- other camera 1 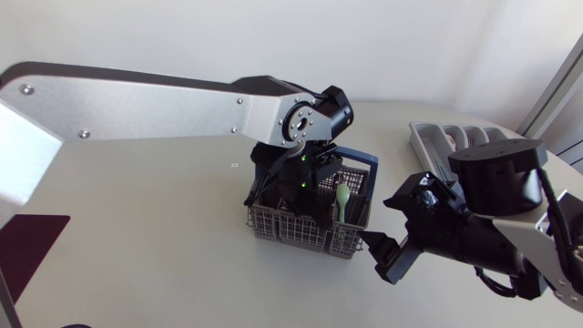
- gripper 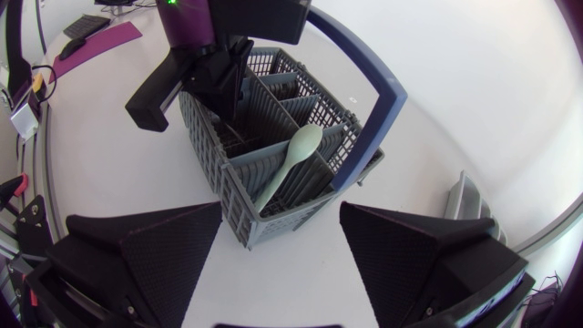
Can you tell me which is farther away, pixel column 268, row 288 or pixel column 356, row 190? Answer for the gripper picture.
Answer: Pixel column 356, row 190, by depth.
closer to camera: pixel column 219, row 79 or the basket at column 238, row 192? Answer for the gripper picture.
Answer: Pretty sure it's pixel column 219, row 79.
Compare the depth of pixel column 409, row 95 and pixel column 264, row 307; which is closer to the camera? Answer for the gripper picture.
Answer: Pixel column 264, row 307 is the nearer one.
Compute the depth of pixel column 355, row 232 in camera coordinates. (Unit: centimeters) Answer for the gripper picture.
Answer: It's roughly 8.6 centimetres from the lens.
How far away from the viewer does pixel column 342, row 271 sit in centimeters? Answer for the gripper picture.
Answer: 22.9 centimetres from the camera.
